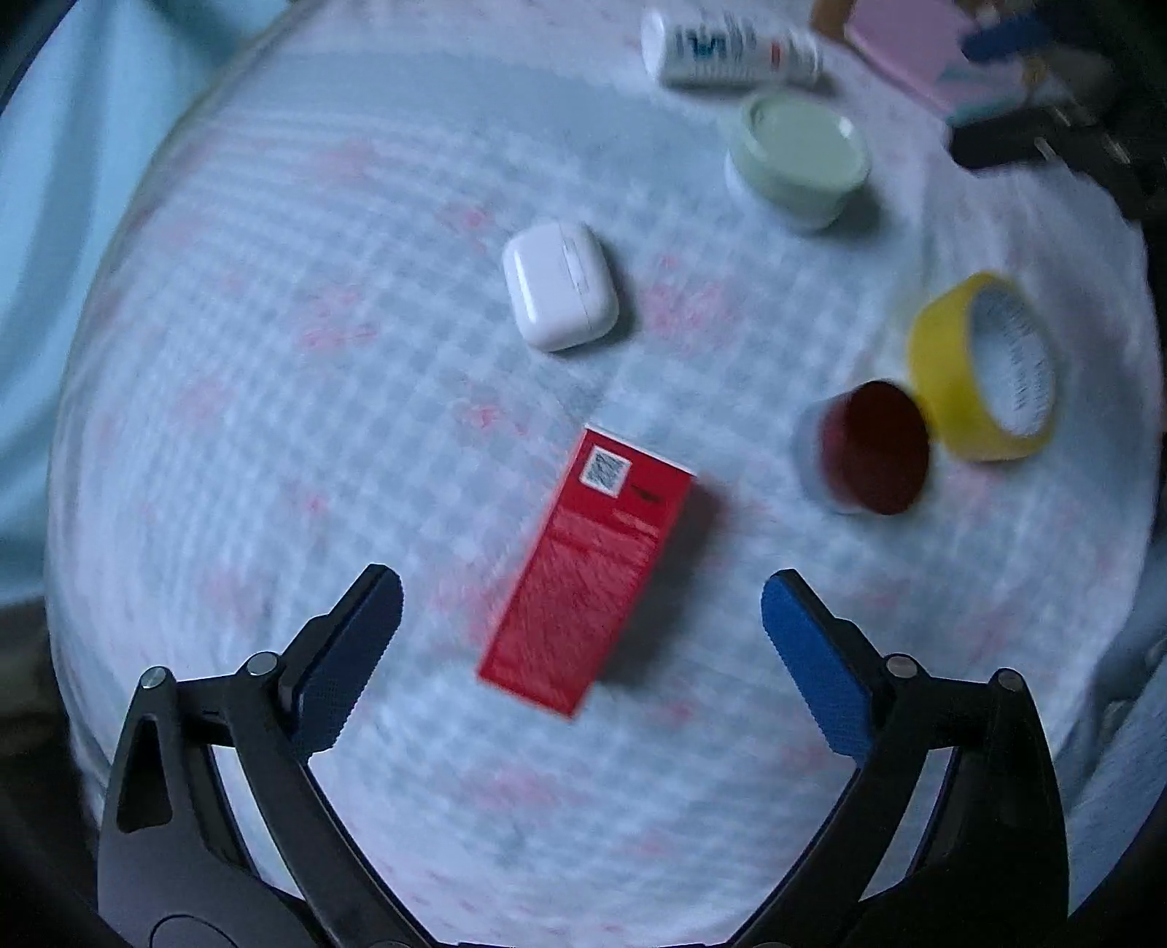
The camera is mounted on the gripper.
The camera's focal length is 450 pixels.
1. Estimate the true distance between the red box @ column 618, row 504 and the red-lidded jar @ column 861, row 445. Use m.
0.093
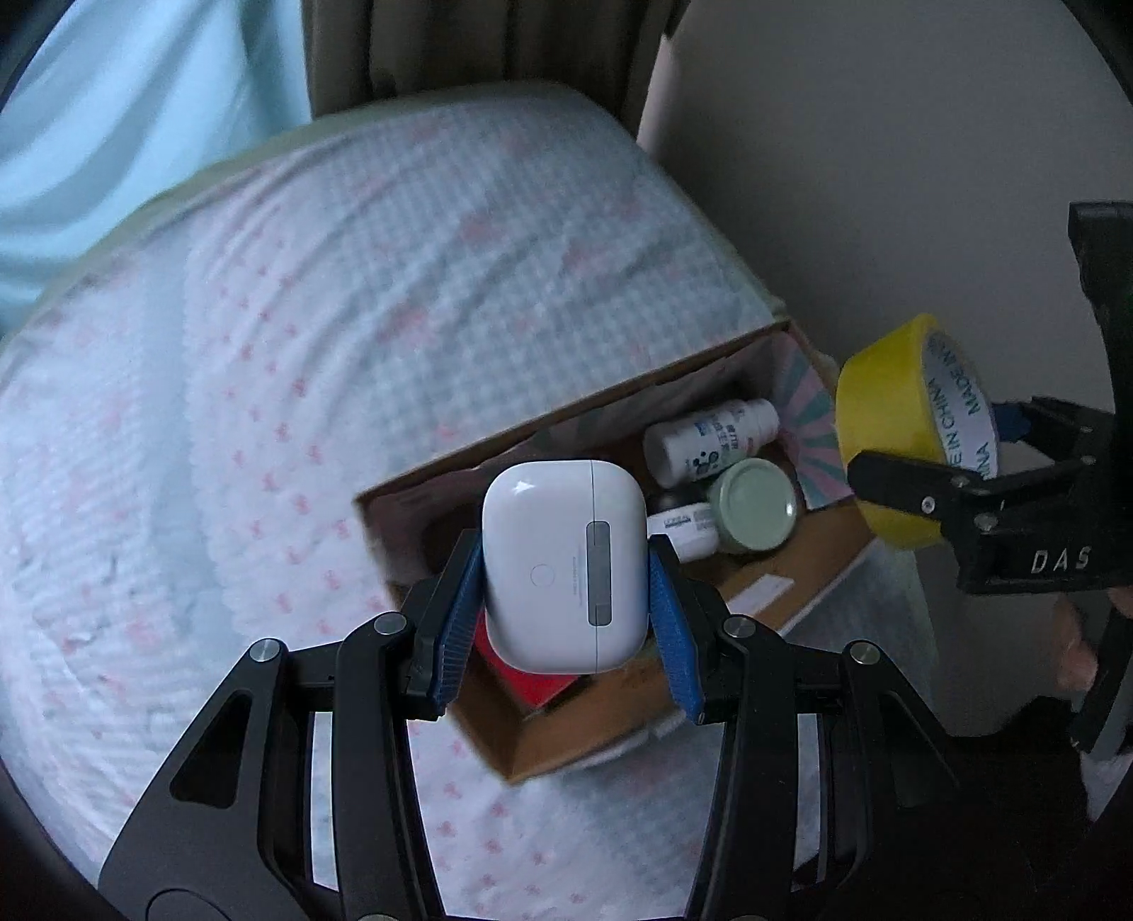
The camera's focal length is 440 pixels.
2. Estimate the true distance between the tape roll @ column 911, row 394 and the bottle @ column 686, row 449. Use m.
0.181
